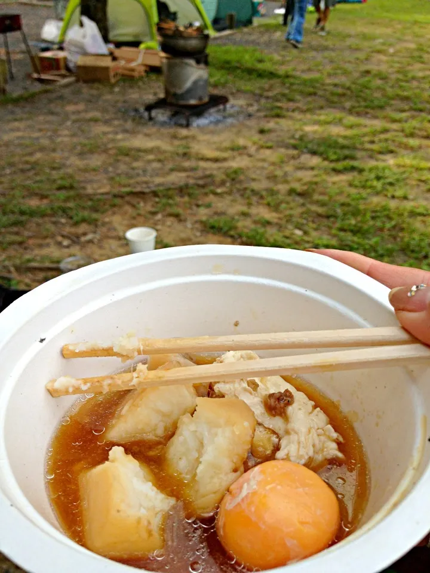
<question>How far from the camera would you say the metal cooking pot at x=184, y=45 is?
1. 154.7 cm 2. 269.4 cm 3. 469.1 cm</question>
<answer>3.</answer>
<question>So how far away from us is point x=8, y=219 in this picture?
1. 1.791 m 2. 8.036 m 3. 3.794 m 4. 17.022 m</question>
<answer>3.</answer>
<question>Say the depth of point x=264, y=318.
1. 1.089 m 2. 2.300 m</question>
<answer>2.</answer>
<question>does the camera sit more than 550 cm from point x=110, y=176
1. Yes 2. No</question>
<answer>2.</answer>
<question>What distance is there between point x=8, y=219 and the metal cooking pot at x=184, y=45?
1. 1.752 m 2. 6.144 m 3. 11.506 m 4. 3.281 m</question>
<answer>1.</answer>
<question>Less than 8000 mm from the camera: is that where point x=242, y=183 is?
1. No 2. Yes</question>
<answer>2.</answer>
